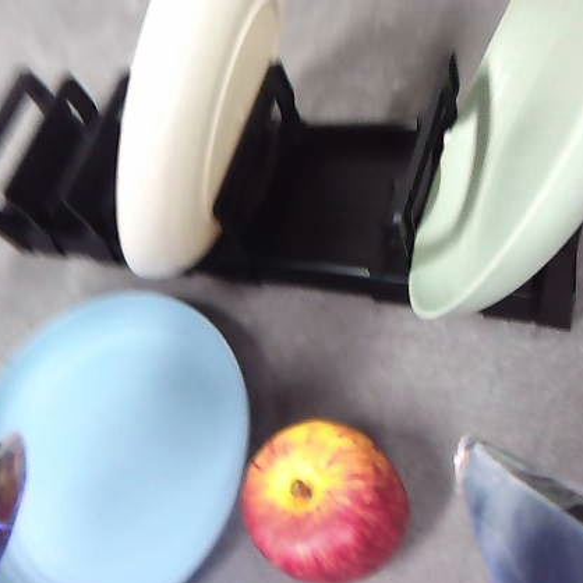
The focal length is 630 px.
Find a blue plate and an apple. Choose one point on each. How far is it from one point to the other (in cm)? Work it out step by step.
Blue plate: at (126, 398), depth ≈ 40.8 cm
Apple: at (324, 495), depth ≈ 26.9 cm
Offset across the image ≈ 11.5 cm
Depth offset = 40.8 − 26.9 = 13.9 cm
Straight-line distance = √(offset across the image² + depth offset²) = √(11.5² + 13.9²) = 18.0 cm
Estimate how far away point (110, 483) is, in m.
0.388
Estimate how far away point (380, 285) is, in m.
0.351
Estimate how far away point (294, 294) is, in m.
0.392
